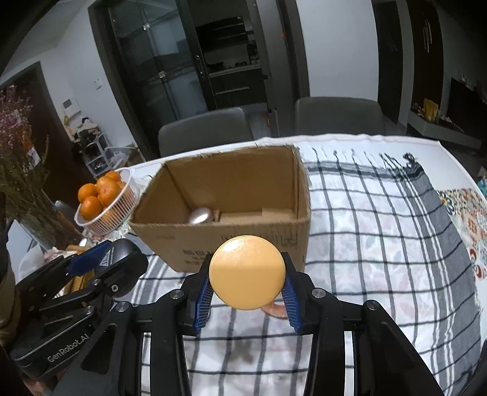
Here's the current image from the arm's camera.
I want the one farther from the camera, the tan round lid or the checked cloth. the checked cloth
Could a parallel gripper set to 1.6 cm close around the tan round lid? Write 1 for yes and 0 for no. 0
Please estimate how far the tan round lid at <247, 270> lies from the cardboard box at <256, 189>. approx. 25.3 cm
